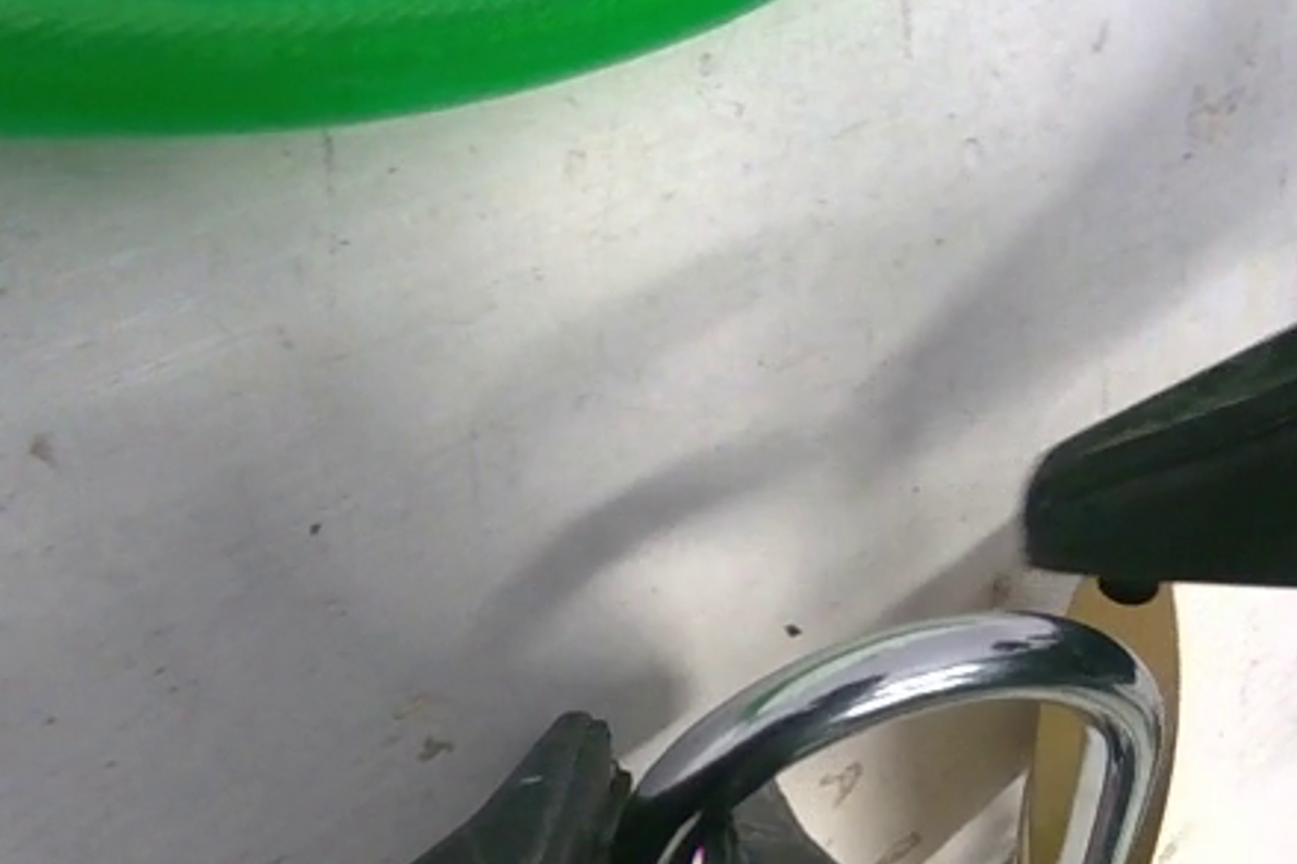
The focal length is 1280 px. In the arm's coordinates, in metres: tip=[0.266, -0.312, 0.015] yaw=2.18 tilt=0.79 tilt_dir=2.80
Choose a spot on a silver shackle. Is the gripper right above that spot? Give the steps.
Silver shackle: at (932, 664)
Going straight down, the gripper lands at: (624, 719)
Gap right in the image ≈ 0.001 m
Gap up in the image ≈ 0.027 m
Image right, in the arm's axes = (cos(yaw), sin(yaw)) = (cos(2.18), sin(2.18)) = (-0.572, 0.820)
Image up, in the arm's axes = (-sin(yaw), cos(yaw)) = (-0.820, -0.572)
Move = gap right × image right + gap up × image up = 0.001 × (-0.572, 0.820) + 0.027 × (-0.820, -0.572) = (-0.023, -0.015) m
Goal = tip + move = (0.266, -0.312) + (-0.023, -0.015) = (0.243, -0.327) m
Length of the move = √((-0.023)² + (-0.015)²) = 0.027 m
Lined up (within 0.02 m)? 0.027 ≥ 0.02, so no
